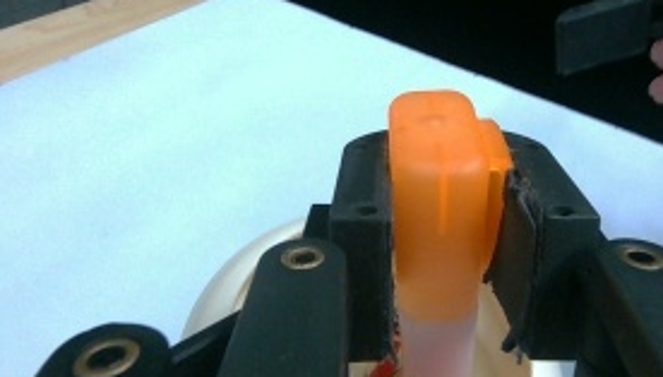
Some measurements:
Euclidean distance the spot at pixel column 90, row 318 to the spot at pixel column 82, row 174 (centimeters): 9.7
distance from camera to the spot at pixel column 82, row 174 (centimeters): 30.7
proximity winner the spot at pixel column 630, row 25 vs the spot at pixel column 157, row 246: spot at pixel column 630, row 25
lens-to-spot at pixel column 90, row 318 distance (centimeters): 24.3
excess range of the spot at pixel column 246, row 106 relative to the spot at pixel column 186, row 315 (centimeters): 12.4
